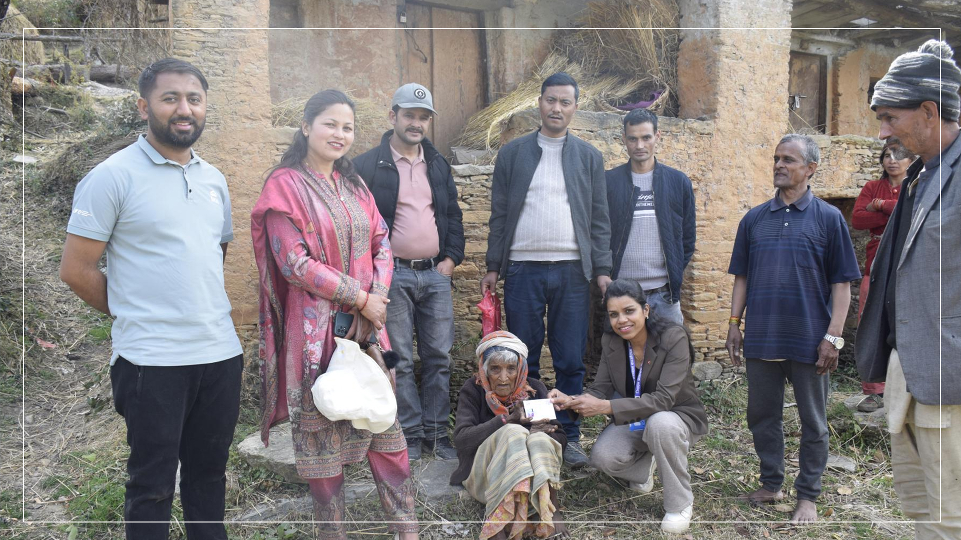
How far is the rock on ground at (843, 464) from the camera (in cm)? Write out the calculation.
Edges: (827, 460), (857, 466)
Real span ≈ 19.1 cm
Span in pixels = √((857 − 827)² + (466 − 460)²) = 31 px
Focal length ≈ 650 px
Depth = focal length × real span / span in pixels = 650 × 19.1 / 31 = 400.5 cm
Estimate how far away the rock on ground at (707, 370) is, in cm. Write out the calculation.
Edges: (692, 372), (723, 369)
Real span ≈ 26.2 cm
Span in pixels = √((723 − 692)² + (372 − 369)²) = 31 px
Depth = focal length × real span / span in pixels = 650 × 26.2 / 31 = 549.4 cm
